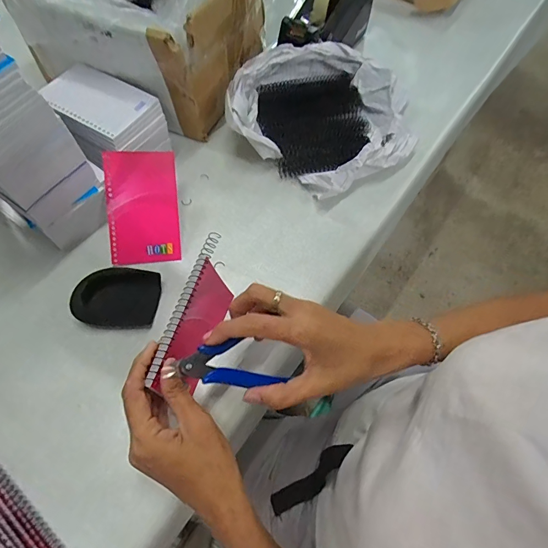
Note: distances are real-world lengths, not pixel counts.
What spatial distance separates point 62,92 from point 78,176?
14.0 centimetres

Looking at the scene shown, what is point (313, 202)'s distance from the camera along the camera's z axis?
0.498 m

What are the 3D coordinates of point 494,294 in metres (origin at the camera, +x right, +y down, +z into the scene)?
(0.830, 0.076, 1.415)

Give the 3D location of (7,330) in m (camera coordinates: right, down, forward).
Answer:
(-0.293, 0.062, 0.413)

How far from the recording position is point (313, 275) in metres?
0.448

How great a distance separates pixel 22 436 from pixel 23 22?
0.483m

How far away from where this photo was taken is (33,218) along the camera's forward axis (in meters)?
0.402

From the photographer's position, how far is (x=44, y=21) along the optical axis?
441 millimetres

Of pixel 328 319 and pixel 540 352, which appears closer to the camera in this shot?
pixel 540 352

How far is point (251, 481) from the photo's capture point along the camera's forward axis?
530 millimetres

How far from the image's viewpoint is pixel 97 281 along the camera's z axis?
1.342 ft

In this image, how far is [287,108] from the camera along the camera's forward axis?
0.557 metres

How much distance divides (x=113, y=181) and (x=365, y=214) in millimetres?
318

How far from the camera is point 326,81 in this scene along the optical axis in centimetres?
58.6

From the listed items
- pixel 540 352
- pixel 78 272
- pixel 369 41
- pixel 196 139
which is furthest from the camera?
pixel 369 41

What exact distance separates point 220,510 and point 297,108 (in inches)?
20.32

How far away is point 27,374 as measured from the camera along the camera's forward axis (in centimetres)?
39.1

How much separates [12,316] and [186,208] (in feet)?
0.768

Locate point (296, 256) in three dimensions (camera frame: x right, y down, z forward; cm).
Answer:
(2.8, -2.2, 45.9)

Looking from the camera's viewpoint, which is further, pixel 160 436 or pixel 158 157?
pixel 158 157

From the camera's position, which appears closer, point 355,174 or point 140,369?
point 140,369

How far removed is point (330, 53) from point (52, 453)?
61.1 cm

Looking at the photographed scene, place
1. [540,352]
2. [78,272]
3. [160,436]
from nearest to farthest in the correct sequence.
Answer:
1. [540,352]
2. [160,436]
3. [78,272]
